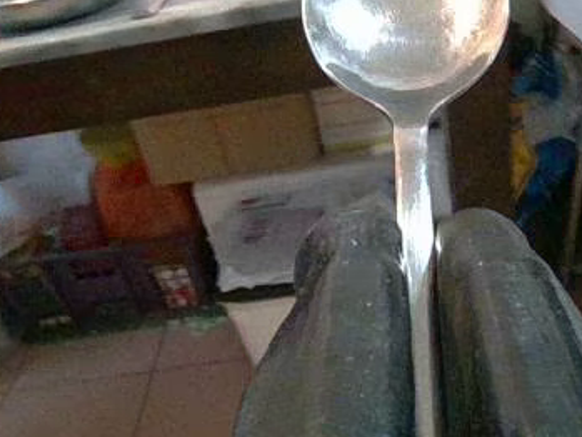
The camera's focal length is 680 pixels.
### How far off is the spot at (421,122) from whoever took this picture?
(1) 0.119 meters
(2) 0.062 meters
(1)

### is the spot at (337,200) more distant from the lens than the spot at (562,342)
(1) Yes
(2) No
(1)

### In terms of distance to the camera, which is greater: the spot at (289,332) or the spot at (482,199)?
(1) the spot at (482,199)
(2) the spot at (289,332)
(1)

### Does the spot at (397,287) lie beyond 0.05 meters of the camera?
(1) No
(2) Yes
(2)

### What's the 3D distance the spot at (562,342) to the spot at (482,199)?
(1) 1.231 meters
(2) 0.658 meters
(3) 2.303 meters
(2)

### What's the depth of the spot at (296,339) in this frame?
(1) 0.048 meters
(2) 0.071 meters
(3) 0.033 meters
(2)

